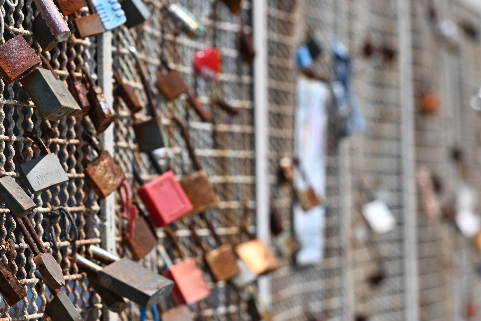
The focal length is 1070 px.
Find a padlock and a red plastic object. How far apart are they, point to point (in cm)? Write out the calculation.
Padlock: at (151, 125), depth ≈ 98.3 cm
Red plastic object: at (164, 199), depth ≈ 99.4 cm
Offset across the image ≈ 7.0 cm
Depth offset = 99.4 − 98.3 = 1.1 cm
Distance = √(offset across the image² + depth offset²) = √(7.0² + 1.1²) = 7.1 cm
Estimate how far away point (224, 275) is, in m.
1.087
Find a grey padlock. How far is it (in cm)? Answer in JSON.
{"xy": [127, 278], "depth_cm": 91.1}
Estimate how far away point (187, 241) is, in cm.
108.2
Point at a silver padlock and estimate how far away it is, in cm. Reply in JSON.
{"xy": [42, 168], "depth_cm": 86.1}
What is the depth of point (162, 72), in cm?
104.8
